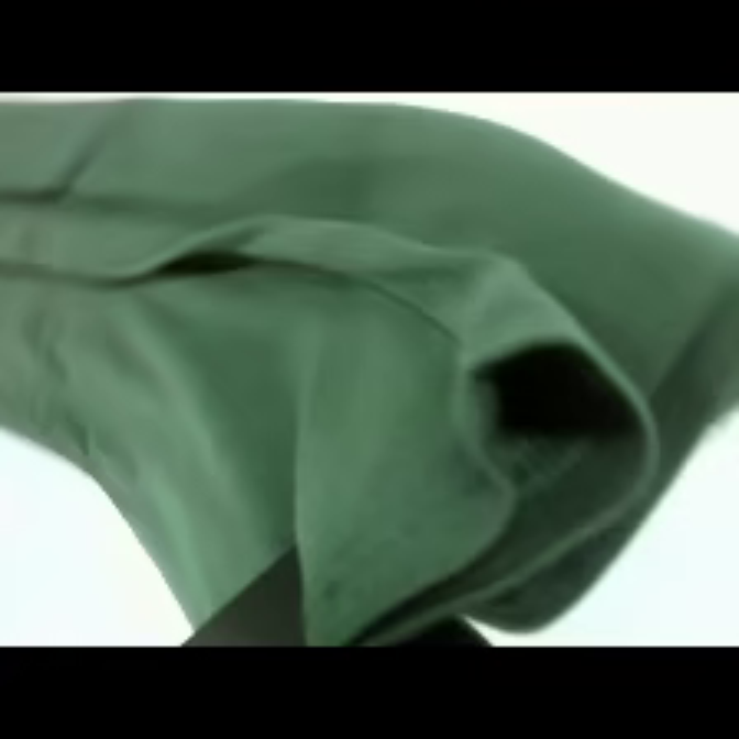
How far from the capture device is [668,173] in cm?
24.5

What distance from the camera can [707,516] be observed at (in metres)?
0.267

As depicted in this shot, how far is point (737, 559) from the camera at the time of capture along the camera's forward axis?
266 millimetres

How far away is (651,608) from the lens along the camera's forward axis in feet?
0.943

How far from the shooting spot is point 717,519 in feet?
0.873

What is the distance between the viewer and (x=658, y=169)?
0.246 meters

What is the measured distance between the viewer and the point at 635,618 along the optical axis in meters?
0.292
